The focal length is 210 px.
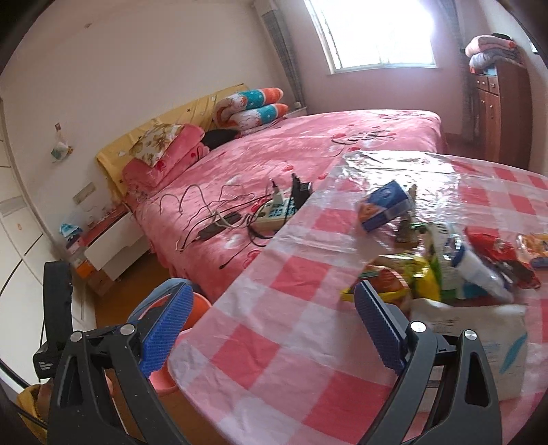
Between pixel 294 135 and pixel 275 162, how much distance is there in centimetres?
41.6

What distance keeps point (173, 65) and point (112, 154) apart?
1.138 m

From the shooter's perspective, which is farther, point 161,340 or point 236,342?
point 236,342

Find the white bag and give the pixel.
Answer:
(502, 331)

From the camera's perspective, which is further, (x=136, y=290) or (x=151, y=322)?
(x=136, y=290)

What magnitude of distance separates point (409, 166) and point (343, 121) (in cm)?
110.2

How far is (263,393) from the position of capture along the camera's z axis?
139 mm

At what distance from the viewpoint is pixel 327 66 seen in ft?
6.898

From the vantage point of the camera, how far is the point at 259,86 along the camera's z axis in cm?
237.2

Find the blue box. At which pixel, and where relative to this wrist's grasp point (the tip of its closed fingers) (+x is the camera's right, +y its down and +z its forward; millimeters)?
(387, 205), offset (134, -62, 101)

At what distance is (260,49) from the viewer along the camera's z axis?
2.185 metres

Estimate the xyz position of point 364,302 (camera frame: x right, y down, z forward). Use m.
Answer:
(0.045, 0.038, 0.096)

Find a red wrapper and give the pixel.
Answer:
(493, 253)

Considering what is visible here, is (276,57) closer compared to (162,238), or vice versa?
(162,238)

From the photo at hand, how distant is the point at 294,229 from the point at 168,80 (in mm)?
2285

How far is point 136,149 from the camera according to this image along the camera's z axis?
1279mm

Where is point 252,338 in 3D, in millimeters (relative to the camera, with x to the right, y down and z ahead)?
(-24, 112, 190)

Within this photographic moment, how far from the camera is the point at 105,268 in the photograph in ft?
4.112

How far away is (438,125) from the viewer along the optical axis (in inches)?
35.57

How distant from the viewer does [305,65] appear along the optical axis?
2263 millimetres

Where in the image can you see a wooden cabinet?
[497,110]
